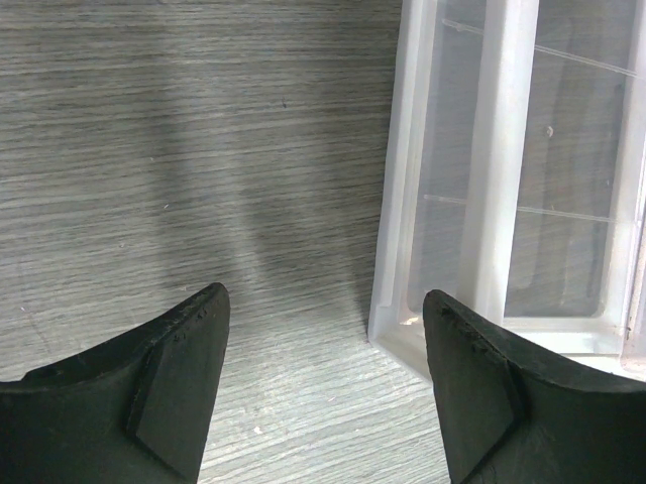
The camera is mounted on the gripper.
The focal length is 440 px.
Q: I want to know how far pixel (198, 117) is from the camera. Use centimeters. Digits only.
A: 17.9
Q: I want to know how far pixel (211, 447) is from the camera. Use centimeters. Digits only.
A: 19.1
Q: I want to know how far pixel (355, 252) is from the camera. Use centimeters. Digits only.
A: 20.4
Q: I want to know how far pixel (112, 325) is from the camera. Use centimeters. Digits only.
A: 17.5
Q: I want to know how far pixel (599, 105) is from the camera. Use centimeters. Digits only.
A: 23.9
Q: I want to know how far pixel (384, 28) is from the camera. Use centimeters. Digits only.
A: 19.9
